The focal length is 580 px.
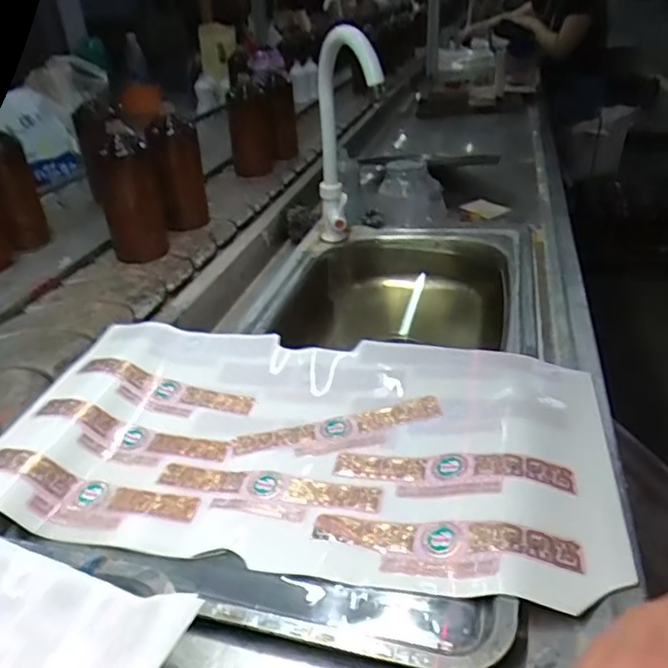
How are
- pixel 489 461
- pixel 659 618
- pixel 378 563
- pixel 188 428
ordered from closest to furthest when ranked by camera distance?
pixel 659 618 → pixel 378 563 → pixel 489 461 → pixel 188 428

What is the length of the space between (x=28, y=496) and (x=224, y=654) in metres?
0.213

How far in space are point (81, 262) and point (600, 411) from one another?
718 millimetres

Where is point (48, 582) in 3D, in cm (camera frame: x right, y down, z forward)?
(-18.0, 15.7, 36.3)

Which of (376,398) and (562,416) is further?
(376,398)

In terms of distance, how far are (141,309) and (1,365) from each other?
0.163m

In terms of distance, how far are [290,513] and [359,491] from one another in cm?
5.9

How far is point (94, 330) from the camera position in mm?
690

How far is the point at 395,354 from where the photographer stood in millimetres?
584

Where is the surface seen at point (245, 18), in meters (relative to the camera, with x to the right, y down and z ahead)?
(-0.314, -1.114, 2.033)

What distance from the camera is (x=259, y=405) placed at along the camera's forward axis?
1.877ft

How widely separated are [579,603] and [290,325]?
700 mm

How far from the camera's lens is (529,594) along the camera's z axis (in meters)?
0.360

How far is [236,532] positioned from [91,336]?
13.90 inches

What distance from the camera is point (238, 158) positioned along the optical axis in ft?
3.820

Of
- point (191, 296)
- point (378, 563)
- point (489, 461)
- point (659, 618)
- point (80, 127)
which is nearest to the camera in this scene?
point (659, 618)

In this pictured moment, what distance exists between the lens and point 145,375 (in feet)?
1.960

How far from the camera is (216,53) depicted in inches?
70.78

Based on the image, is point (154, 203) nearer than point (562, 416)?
No

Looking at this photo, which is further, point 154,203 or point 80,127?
point 80,127

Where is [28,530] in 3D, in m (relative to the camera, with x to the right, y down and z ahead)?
(-0.240, 0.154, 0.453)

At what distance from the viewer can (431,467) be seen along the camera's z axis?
0.472 metres

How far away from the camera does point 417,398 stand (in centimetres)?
54.3
